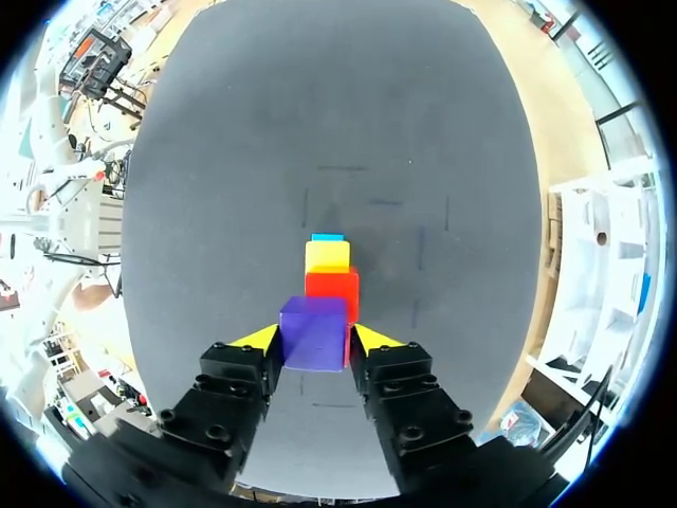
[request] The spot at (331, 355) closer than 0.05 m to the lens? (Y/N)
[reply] N
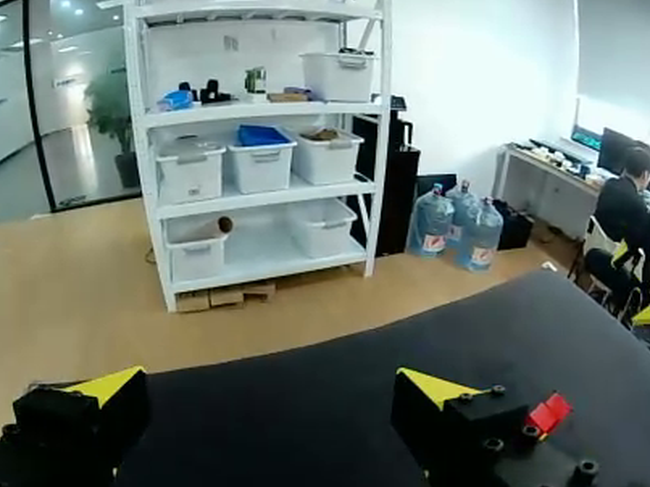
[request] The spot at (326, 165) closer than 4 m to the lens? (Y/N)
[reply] Y
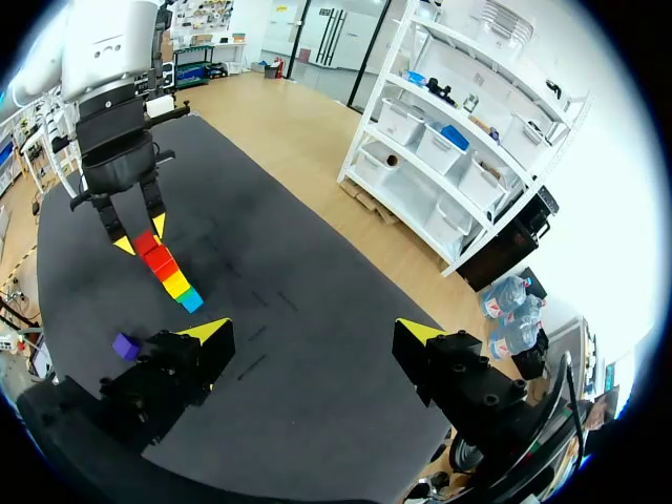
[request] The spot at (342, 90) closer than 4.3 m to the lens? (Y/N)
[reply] Y
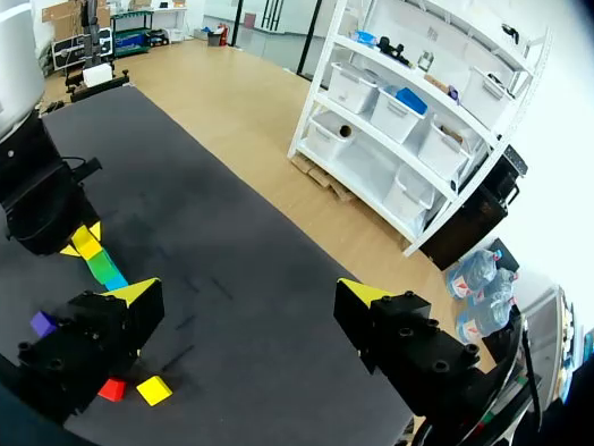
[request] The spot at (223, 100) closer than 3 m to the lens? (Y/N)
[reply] Y
